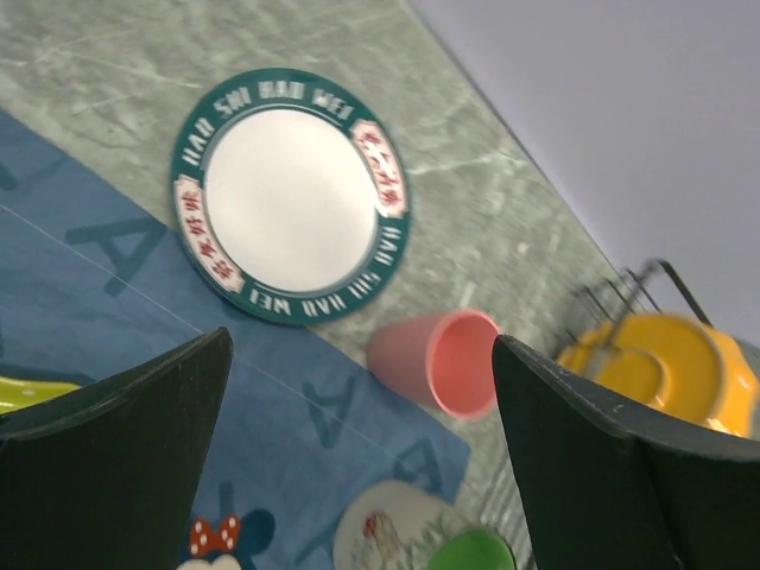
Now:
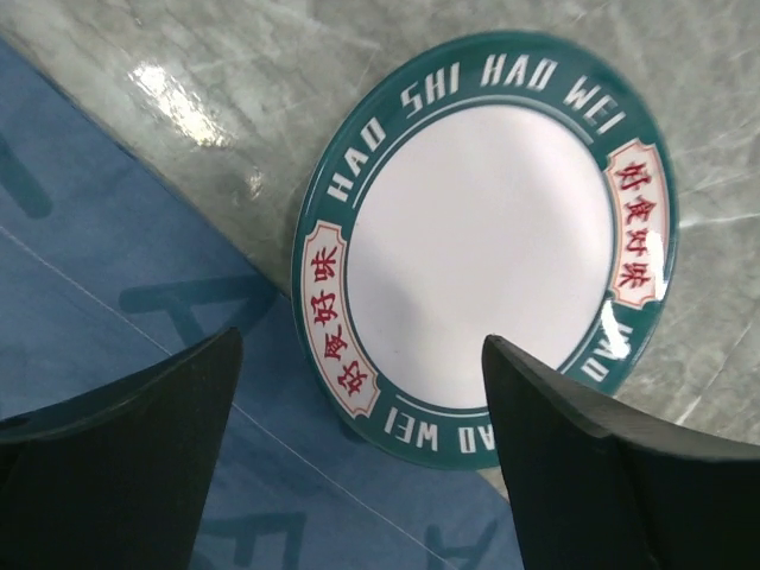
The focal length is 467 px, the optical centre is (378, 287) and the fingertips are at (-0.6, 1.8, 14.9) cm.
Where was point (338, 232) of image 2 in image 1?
[196, 184]
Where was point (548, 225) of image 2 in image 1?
[326, 172]
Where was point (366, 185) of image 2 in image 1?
[207, 157]
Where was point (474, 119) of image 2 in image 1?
[264, 117]
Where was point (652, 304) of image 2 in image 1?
[407, 214]
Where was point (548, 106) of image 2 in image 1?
[305, 107]
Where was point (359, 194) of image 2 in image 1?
[203, 161]
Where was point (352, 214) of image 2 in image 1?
[202, 173]
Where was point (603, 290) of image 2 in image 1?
[374, 208]
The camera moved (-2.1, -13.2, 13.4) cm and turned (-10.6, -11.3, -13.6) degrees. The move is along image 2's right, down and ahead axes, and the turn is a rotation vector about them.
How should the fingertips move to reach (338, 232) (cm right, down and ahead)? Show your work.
In image 1: (196, 184)
Lens distortion: small
Corrected for the turn = (196, 184) rotated by (10.6, 11.3, 13.6) degrees = (326, 66)
Shift in y = 66 − 232 = -166 px
Pixels from centre = 66 − 287 = -221 px
Depth = (focal length × move down − pixels from centre × move ahead) / shift = (467 × (-13.2) − (-221) × 13.4) / (-166) = (-6164.4 − (-2961.4)) / (-166) = -3203 / (-166) = 19.3 cm
Right of the camera = (x − centre x) × depth / focal length = (338 − 378) × 19.3 / 467 = -1.7 cm
Down from the camera = (y − centre y) × depth / focal length = (232 − 287) × 19.3 / 467 = -2.3 cm
Offset = (right, down, depth) − fingertips = (-1.7, -2.3, 19.3) − (-0.6, 1.8, 14.9) = (-1.1, -4.1, 4.4) cm
Would the fingertips close on that exact spot? no
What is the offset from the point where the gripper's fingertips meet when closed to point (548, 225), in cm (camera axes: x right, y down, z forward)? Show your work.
In image 1: (326, 172)
Lens distortion: small
Corrected for the turn = (326, 172) rotated by (10.6, 11.3, 13.6) degrees = (459, 76)
Shift in y = 76 − 225 = -149 px
Pixels from centre = 76 − 287 = -211 px
Depth = (focal length × move down − pixels from centre × move ahead) / shift = (467 × (-13.2) − (-211) × 13.4) / (-149) = (-6164.4 − (-2827.4)) / (-149) = -3337 / (-149) = 22.4 cm
Right of the camera = (x − centre x) × depth / focal length = (548 − 378) × 22.4 / 467 = 8.2 cm
Down from the camera = (y − centre y) × depth / focal length = (225 − 287) × 22.4 / 467 = -3.0 cm
Offset = (right, down, depth) − fingertips = (8.2, -3.0, 22.4) − (-0.6, 1.8, 14.9) = (8.8, -4.8, 7.5) cm
Would the fingertips close on that exact spot? no
